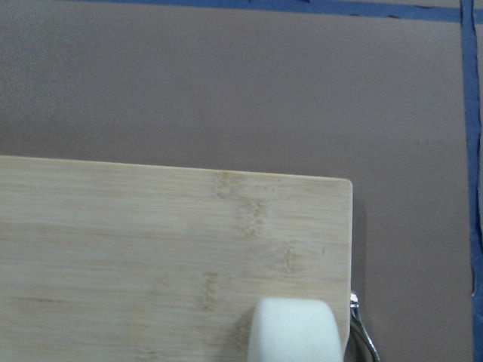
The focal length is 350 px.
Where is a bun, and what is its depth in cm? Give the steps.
Pixel: (294, 329)
Edges: (250, 329), (337, 329)
Size in the image = 337 - 250 = 87 px
Physical size ≈ 3.7 cm
Distance = focal length · physical size / size in the image = 350 · 3.7 / 87 = 14.9 cm
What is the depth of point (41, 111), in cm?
20.5
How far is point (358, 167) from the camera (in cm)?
20.2
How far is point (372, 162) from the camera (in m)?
0.202
